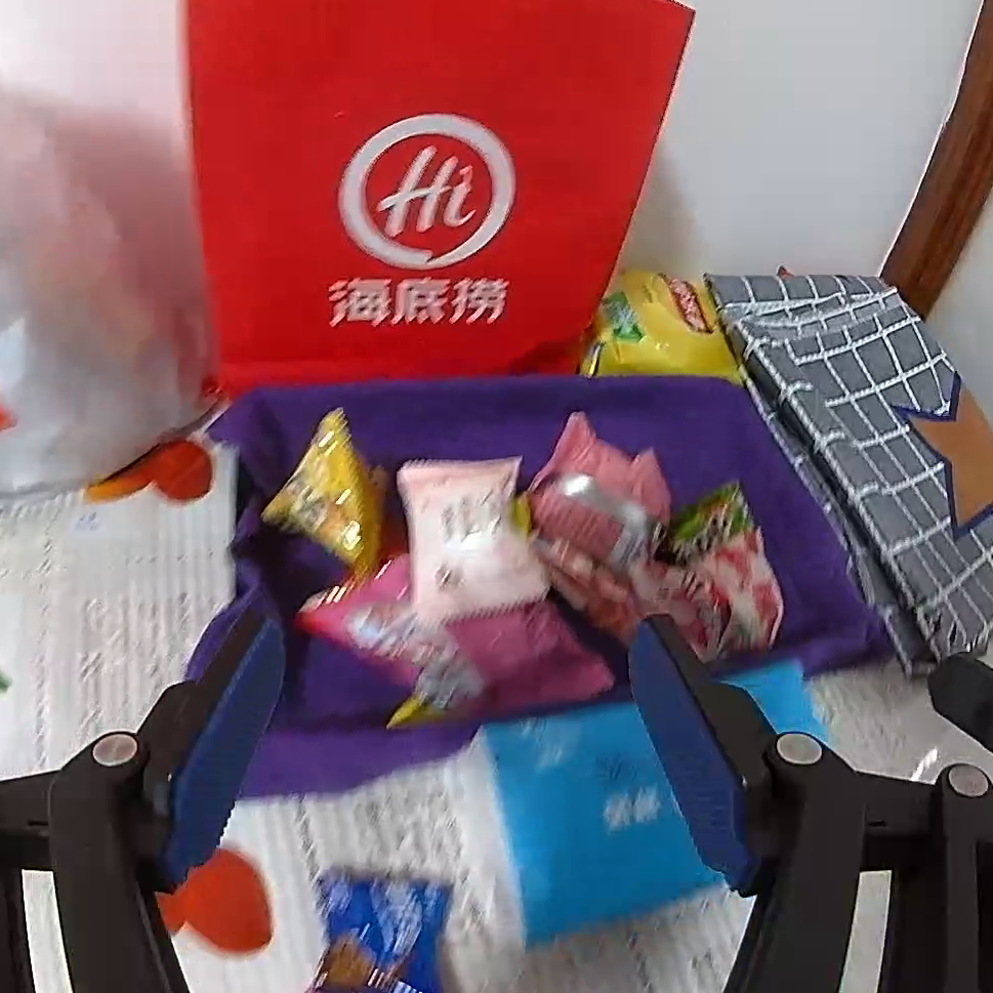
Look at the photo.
depth to the purple cloth-lined box (millimetres) ... 230
object width the pale pink packet located at (474, 562) (millimetres) ... 45
distance between the pale pink packet located at (474, 562) and the red paper bag located at (423, 135) (millimetres) ... 191
